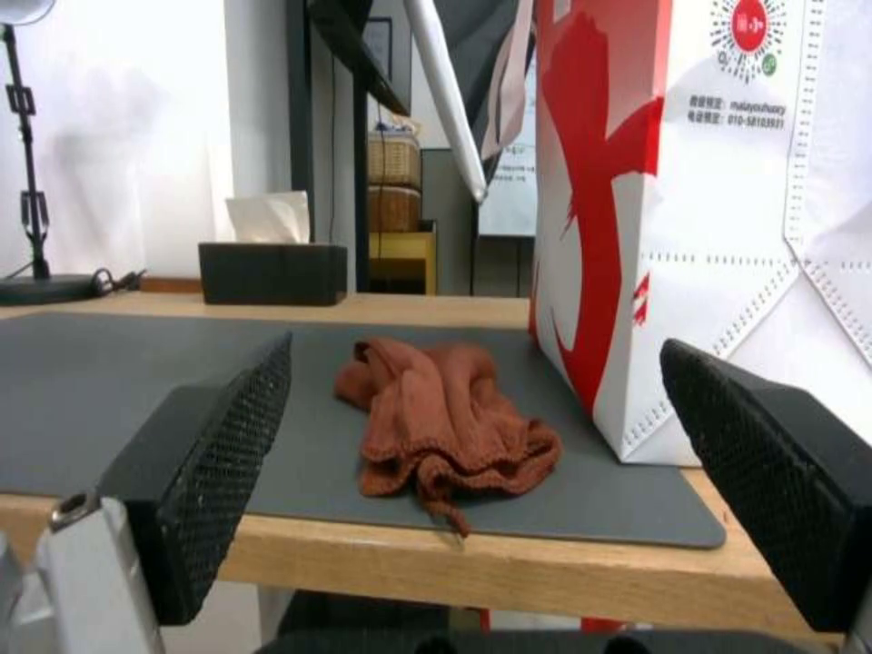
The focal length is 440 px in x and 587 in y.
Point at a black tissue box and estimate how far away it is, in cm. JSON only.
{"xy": [243, 273], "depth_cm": 77.8}
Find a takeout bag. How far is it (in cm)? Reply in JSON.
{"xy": [704, 128], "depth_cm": 25.4}
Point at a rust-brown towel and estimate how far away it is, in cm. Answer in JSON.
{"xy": [443, 428], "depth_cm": 26.0}
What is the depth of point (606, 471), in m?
0.282
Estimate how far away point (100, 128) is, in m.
0.916
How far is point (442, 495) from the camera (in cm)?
24.5
